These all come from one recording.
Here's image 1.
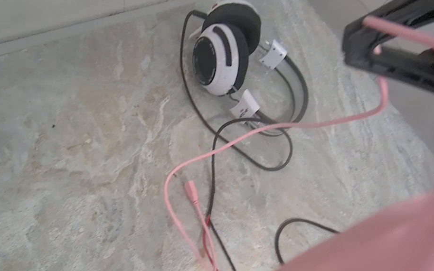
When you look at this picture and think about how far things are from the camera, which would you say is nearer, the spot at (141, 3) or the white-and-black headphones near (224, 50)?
The white-and-black headphones near (224, 50)
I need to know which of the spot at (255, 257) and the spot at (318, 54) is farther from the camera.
The spot at (318, 54)
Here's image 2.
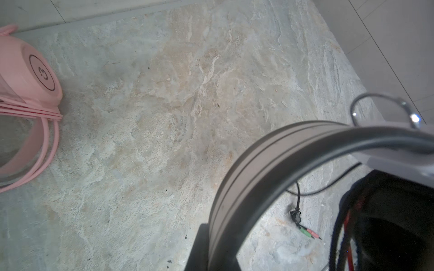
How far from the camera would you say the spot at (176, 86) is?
0.354 meters
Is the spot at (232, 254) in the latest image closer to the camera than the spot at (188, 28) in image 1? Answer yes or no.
Yes
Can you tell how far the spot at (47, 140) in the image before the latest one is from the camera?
0.431 meters
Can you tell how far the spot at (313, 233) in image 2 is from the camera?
0.364 meters
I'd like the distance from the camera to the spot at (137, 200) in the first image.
0.426 meters
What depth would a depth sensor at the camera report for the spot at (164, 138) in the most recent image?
0.325 meters
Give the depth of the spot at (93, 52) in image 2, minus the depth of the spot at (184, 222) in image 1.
-0.107 meters
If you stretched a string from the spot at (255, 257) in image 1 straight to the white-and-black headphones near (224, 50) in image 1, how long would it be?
0.287 meters
